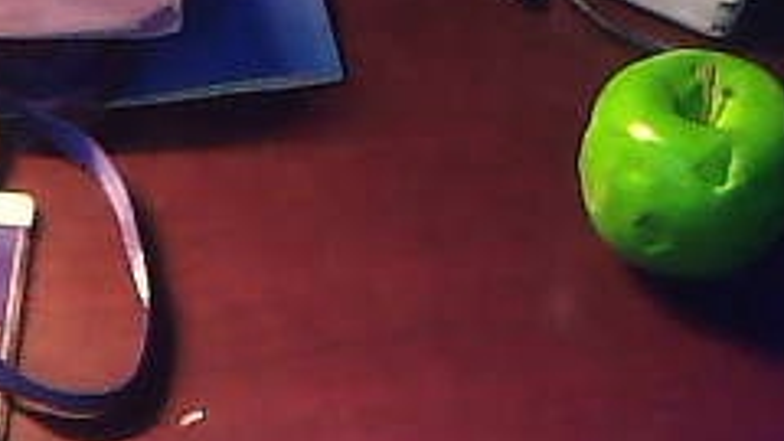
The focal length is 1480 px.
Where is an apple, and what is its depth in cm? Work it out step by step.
Location: (690, 158)
Endpoints: (690, 50), (690, 276)
Span in the image = 276 - 50 = 226 px
True span: about 8.0 cm
Depth = focal length * true span / span in the image = 1480 * 8.0 / 226 = 52.4 cm
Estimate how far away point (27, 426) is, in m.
0.503
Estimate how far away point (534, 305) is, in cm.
54.8
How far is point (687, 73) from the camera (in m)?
0.525
